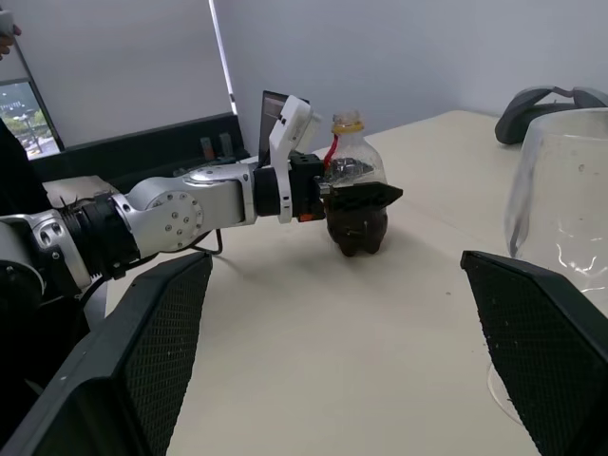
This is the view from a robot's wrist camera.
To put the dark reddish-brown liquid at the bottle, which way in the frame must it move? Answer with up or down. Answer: up
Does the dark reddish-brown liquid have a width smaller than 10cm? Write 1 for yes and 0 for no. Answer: 1
